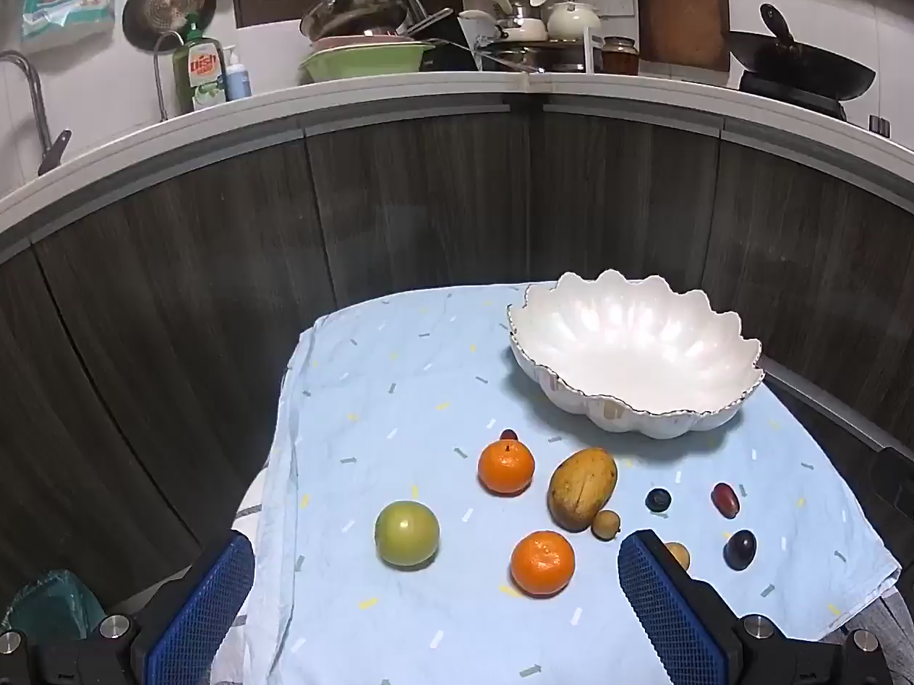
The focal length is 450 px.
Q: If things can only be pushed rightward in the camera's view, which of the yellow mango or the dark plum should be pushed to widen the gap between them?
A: The dark plum
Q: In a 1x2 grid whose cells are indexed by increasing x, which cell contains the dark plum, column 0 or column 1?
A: Column 1
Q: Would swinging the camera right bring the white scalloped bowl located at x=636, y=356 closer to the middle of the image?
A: Yes
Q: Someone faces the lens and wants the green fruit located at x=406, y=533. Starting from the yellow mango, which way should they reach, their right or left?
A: Right
